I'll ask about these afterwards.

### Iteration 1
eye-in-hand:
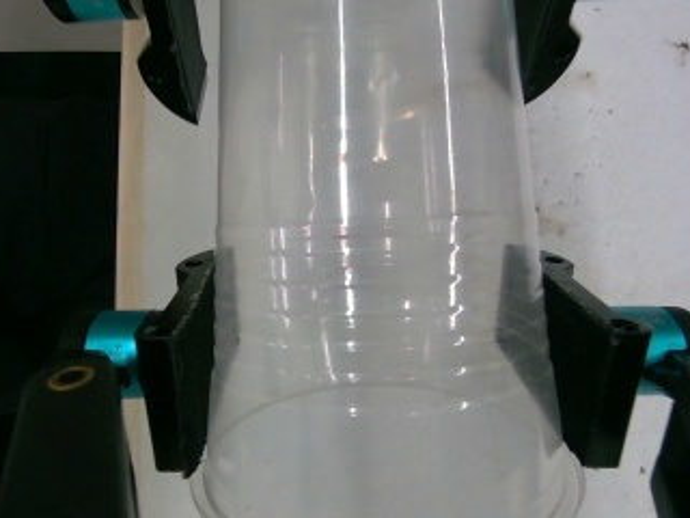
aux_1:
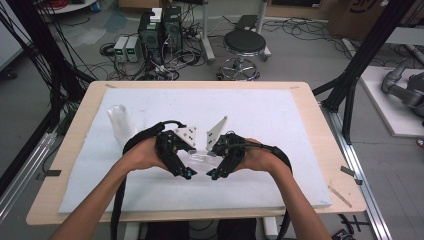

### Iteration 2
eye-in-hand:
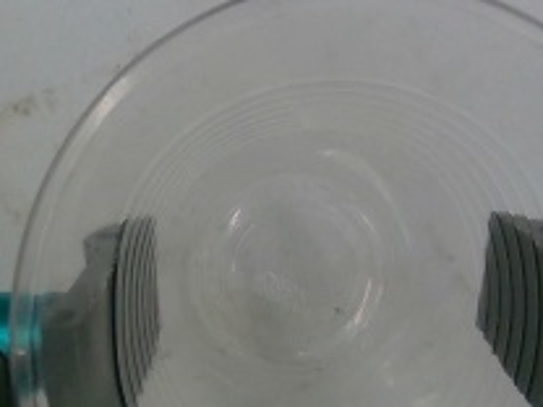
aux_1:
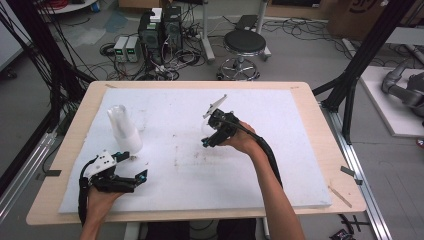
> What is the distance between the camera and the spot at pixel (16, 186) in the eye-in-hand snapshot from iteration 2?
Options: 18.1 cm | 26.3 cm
18.1 cm
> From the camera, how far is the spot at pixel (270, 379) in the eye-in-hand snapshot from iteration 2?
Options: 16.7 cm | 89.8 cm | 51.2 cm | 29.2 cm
16.7 cm
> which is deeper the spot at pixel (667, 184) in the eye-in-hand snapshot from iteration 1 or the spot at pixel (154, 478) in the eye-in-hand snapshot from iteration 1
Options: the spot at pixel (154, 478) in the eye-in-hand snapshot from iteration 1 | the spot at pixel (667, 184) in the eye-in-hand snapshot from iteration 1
the spot at pixel (667, 184) in the eye-in-hand snapshot from iteration 1
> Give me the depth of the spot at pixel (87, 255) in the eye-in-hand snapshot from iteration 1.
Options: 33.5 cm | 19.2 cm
33.5 cm
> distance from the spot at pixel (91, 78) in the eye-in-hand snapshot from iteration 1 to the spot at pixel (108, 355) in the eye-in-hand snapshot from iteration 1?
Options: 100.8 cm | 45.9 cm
45.9 cm
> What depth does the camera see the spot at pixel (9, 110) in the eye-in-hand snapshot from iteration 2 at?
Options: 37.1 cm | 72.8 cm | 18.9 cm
18.9 cm
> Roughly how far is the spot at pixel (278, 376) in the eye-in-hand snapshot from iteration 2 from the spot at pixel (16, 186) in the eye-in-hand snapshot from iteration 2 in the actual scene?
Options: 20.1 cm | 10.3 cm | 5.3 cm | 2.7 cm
10.3 cm
